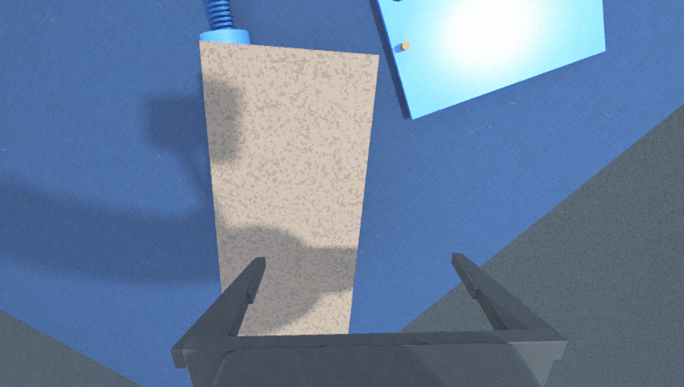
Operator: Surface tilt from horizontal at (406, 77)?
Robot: ~0 deg
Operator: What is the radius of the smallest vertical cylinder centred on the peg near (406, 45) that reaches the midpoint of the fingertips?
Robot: ~118 mm
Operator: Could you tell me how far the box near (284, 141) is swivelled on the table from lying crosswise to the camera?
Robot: ~86 deg
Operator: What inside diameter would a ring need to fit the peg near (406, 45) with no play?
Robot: ~6 mm
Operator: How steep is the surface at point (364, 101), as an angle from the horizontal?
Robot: ~0 deg
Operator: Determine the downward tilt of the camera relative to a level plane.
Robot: ~68 deg
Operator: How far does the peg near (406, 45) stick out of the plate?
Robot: ~13 mm
